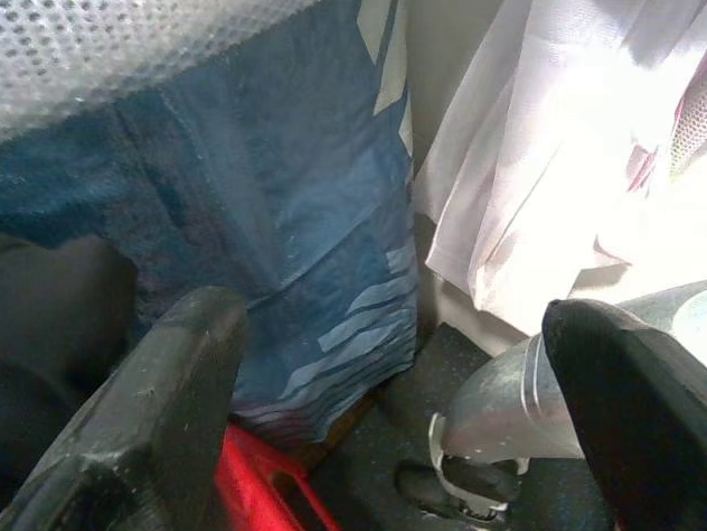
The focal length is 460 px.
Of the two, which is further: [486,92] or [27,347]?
[486,92]

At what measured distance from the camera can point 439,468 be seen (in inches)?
22.45

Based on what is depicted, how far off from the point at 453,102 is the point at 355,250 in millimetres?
211

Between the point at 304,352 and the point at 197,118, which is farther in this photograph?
the point at 304,352

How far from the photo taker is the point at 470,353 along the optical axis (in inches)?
33.97

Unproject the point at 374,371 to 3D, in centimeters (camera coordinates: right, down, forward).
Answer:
(3.2, 16.7, 72.3)

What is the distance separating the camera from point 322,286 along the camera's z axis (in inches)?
17.98

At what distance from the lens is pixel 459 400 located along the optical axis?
17.80 inches

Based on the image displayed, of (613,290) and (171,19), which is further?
(613,290)

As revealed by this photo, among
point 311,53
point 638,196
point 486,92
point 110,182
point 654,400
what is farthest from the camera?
point 486,92

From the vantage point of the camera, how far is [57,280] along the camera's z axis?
0.468ft

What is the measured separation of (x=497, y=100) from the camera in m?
0.471

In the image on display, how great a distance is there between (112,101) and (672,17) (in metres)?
0.354

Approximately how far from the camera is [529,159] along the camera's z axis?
1.395ft

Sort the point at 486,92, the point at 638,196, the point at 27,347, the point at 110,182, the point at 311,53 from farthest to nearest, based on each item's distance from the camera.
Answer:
the point at 486,92
the point at 638,196
the point at 311,53
the point at 110,182
the point at 27,347

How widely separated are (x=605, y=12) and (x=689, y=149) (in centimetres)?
13.7

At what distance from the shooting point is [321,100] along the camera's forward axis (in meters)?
0.358

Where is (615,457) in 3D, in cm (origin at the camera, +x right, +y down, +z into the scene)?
(4.5, 3.3, 7.8)

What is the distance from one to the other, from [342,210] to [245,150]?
13.6 cm

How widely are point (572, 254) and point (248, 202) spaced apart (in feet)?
1.064

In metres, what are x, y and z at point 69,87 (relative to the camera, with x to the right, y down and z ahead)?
(-0.132, -0.082, 0.211)

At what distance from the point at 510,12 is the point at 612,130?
0.474 feet

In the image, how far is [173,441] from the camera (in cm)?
6.3
